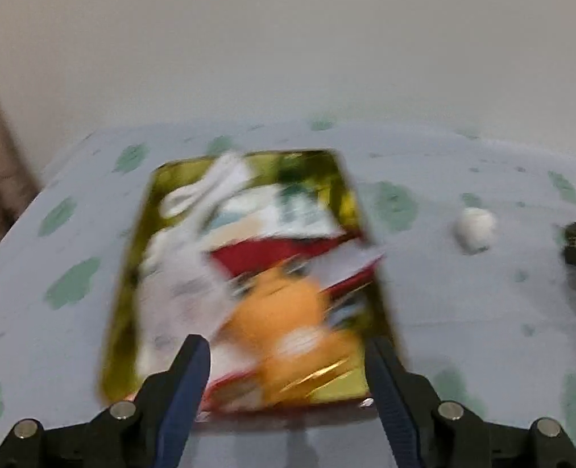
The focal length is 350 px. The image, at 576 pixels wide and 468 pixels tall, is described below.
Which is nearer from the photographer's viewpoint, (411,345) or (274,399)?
(274,399)

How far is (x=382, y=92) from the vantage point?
1.406 feet

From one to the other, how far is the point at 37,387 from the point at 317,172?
314 mm

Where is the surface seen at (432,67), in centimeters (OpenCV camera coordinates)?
(18.8, -21.8, 39.1)

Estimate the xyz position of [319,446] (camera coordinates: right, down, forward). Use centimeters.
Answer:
(2.0, 12.9, 18.3)

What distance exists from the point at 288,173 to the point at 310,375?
8.61 inches

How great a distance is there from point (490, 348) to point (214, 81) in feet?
1.483

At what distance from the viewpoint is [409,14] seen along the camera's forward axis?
348 mm

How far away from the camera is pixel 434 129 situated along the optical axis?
0.449 m

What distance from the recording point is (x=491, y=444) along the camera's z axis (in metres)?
0.061

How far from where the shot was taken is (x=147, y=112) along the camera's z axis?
1.597ft

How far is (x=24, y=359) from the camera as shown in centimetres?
21.6

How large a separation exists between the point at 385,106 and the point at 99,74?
0.429m

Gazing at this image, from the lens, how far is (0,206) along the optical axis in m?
0.547

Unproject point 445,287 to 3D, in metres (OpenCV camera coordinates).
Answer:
(0.133, 0.044, 0.271)

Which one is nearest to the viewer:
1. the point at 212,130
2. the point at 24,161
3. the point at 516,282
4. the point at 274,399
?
the point at 274,399

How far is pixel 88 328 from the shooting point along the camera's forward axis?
0.244 meters

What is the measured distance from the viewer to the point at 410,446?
6.6cm

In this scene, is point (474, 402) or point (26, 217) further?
point (26, 217)

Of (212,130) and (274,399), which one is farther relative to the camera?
(212,130)

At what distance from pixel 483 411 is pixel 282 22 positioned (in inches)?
17.80

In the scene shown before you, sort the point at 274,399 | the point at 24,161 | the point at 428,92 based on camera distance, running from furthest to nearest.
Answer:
the point at 24,161 → the point at 428,92 → the point at 274,399

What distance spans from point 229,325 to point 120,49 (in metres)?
0.448
